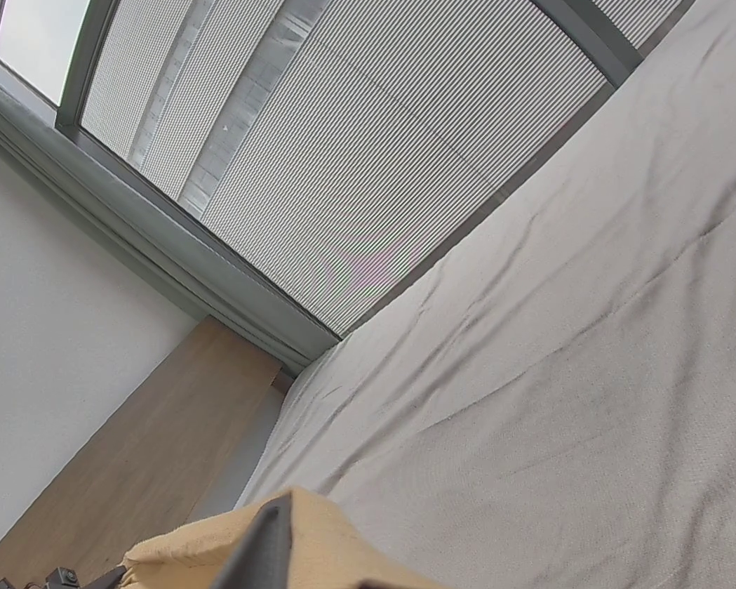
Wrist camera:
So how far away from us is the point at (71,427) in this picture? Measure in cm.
85.0 cm.

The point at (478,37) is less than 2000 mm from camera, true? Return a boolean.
true

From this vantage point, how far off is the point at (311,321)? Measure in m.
1.432 m from the camera.

